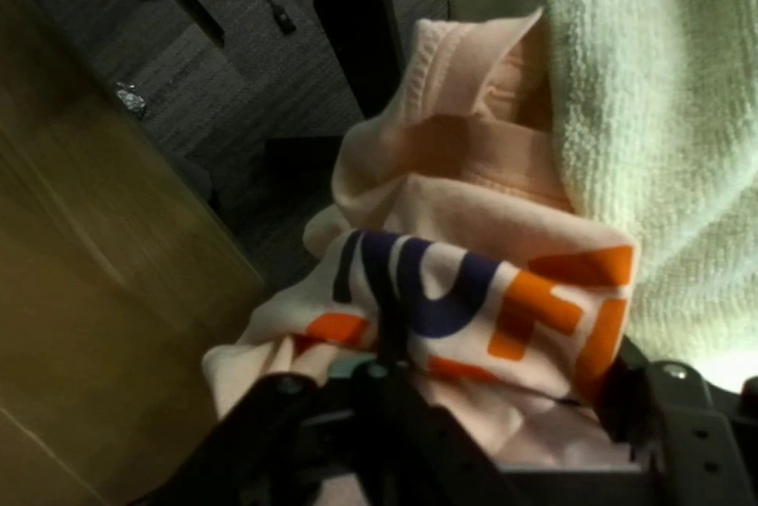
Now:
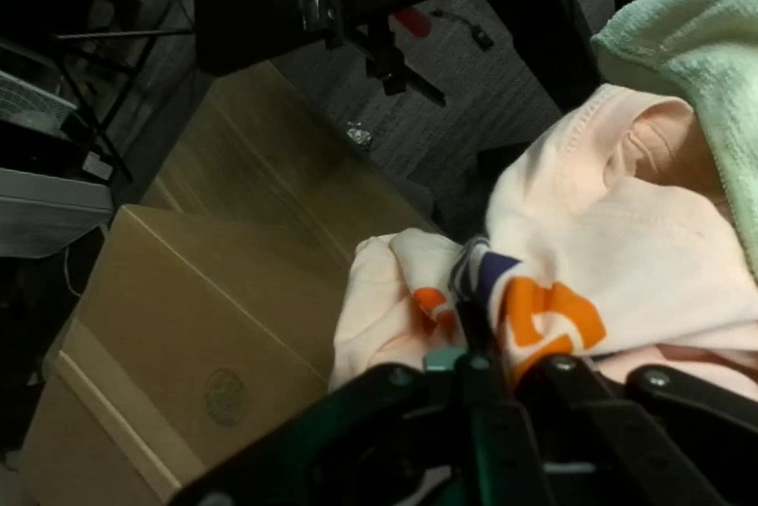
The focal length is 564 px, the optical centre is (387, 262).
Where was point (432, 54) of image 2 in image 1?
[227, 26]
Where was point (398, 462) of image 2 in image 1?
on the gripper
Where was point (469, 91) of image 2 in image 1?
[265, 74]
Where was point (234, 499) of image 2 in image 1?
on the gripper
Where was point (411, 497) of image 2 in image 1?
on the gripper
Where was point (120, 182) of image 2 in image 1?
out of view
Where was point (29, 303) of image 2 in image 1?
out of view
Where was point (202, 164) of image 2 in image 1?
out of view
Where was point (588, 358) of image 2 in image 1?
moved
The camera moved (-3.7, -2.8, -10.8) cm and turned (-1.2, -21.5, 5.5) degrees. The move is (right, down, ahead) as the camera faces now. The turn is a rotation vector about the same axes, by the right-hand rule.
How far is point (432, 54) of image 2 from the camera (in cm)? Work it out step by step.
Same point in image 1: (227, 26)
Lens distortion: small
Without the rotation = (227, 26) rotated by (1.2, 21.5, -5.5) degrees = (421, 28)
Disparity in y = 28 − 54 = -26 px
Pixels from centre = 28 − 262 = -234 px
Depth = (focal length × move down − pixels from centre × move ahead) / disparity = (564 × (-2.8) − (-234) × (-10.8)) / (-26) = (-1579.2 − 2527.2) / (-26) = -4106.4 / (-26) = 157.9 cm
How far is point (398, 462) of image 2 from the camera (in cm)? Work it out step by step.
Same point in image 1: it moves with the camera, so can't triangulate
Estimated depth ≈ 12.2 cm
